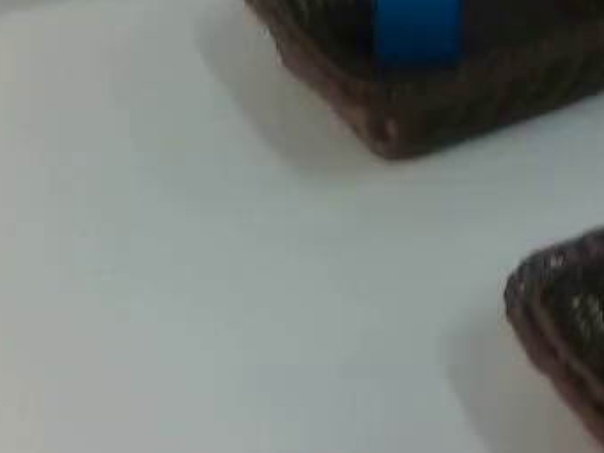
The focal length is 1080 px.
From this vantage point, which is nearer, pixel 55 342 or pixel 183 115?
pixel 55 342

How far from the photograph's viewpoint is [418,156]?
62.5 cm

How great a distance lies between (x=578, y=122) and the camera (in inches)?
25.25

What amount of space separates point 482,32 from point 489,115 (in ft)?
0.302

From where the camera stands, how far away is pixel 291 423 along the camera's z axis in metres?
0.496

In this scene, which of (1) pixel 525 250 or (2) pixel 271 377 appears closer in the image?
(2) pixel 271 377

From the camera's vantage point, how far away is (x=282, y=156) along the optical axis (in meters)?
0.636

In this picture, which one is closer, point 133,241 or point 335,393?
point 335,393

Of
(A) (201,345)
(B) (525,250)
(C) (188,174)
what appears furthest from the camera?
(C) (188,174)

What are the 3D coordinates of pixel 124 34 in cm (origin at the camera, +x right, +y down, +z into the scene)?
(-12.0, -13.0, 74.0)

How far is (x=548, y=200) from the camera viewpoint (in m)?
0.595

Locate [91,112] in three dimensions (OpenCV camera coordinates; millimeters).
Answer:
(-131, -71, 679)

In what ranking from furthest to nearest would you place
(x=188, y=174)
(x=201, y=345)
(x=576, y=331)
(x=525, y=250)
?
(x=188, y=174) > (x=525, y=250) > (x=201, y=345) > (x=576, y=331)

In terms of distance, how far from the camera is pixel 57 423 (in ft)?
1.653

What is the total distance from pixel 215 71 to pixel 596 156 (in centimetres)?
24.6

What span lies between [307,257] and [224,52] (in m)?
0.204

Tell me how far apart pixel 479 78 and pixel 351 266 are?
4.64 inches

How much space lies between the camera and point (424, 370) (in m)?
0.514

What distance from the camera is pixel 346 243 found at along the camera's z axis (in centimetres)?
58.0

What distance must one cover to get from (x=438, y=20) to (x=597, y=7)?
0.408 ft

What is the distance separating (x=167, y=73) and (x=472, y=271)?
0.847 ft

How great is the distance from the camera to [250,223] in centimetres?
59.6

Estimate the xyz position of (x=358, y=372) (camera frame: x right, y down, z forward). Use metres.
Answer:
(0.027, 0.070, 0.515)
